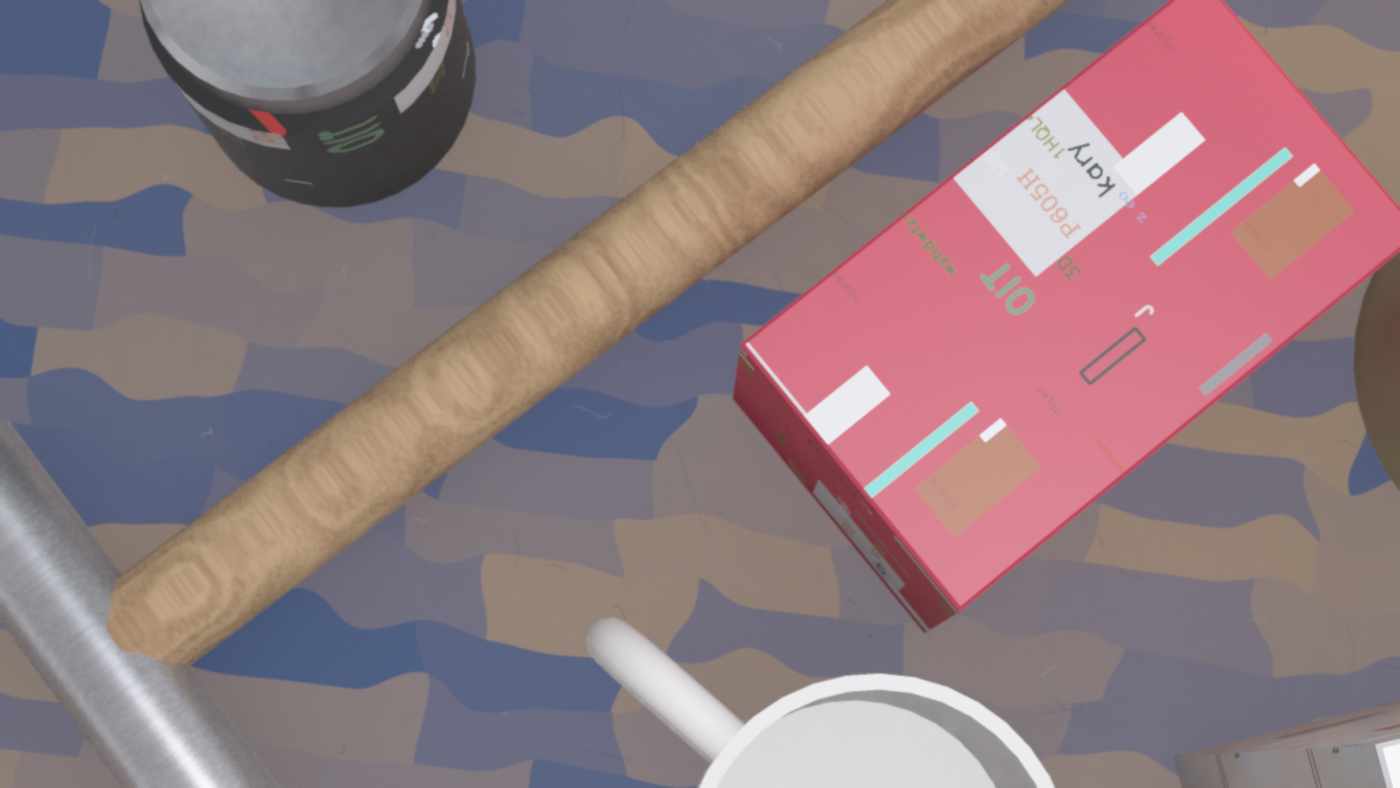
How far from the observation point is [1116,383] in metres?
0.556

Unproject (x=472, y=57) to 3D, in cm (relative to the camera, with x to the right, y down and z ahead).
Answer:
(-5.1, -7.5, 63.0)

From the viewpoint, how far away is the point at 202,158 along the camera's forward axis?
2.110ft

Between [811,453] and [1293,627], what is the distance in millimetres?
127

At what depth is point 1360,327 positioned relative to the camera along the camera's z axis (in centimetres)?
63.5

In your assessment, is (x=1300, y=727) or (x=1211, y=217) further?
(x=1300, y=727)

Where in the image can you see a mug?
(828, 735)

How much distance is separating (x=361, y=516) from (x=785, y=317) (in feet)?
0.372

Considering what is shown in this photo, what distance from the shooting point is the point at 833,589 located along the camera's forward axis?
2.070ft

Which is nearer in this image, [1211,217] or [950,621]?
[1211,217]

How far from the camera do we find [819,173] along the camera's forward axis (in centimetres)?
62.4

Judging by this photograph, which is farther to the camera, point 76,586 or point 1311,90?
point 1311,90

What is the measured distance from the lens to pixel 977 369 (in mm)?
556

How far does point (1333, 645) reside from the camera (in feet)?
2.067

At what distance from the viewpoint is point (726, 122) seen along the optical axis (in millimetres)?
626

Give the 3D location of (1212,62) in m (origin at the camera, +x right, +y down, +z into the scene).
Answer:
(0.102, -0.066, 0.565)

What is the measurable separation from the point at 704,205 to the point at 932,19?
0.214 ft

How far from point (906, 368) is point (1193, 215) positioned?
65 mm
